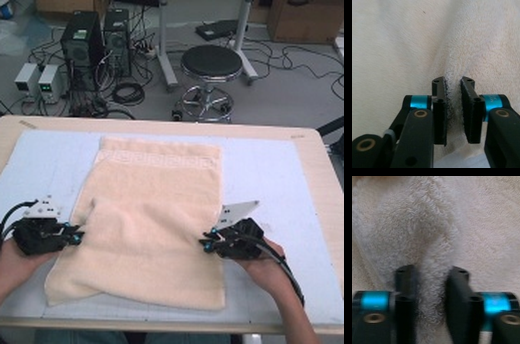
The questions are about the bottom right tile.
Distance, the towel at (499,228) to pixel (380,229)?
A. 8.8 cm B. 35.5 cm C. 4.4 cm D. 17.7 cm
A.
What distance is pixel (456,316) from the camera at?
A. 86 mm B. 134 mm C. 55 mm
A.
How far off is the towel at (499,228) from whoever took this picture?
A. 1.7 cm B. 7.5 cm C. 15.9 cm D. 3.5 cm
C.
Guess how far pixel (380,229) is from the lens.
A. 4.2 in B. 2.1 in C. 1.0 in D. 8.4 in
A.
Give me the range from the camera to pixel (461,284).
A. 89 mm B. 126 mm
A.
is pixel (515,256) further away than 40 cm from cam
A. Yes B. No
B.
